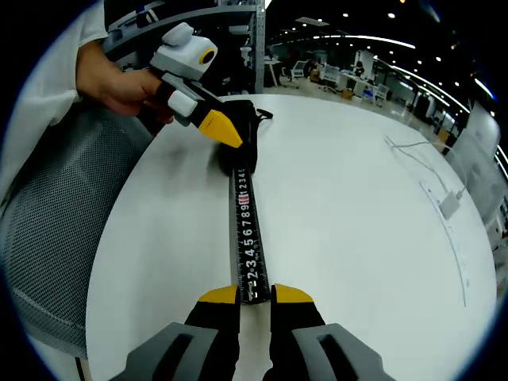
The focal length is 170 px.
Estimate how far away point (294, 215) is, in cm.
17.9
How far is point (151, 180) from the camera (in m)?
0.210
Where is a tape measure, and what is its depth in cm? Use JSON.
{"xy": [248, 248], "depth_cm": 13.0}
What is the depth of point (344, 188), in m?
0.206
